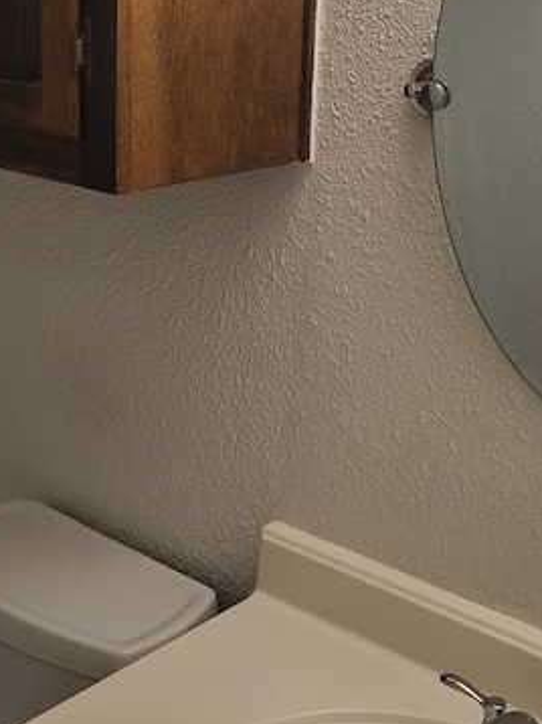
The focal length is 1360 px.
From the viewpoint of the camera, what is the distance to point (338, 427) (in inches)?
58.9

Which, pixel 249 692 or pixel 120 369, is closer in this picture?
pixel 249 692

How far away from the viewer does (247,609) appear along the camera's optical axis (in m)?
1.55

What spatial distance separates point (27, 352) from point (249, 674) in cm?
61

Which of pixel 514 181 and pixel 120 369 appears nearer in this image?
pixel 514 181

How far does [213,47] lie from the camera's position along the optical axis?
129cm

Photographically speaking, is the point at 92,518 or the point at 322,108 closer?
the point at 322,108

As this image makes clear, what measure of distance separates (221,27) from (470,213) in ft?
0.98

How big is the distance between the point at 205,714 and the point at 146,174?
1.72 feet

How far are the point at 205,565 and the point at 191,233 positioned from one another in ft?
1.33

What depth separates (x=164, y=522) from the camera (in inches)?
67.8

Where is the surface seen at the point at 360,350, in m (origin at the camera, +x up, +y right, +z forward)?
(0.01, 0.10, 1.45)

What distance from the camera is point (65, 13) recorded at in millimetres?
1219

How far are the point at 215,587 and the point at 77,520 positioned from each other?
0.81ft

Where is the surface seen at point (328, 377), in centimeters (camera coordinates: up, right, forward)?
(-2, 6, 149)

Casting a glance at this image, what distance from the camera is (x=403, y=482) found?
4.74 ft

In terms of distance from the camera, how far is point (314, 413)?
59.7 inches

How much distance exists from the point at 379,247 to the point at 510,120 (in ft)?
0.70

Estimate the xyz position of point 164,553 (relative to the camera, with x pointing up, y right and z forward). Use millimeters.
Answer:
(-235, -131, 1730)

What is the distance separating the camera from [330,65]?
1.39 m

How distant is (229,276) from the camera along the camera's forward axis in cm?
156
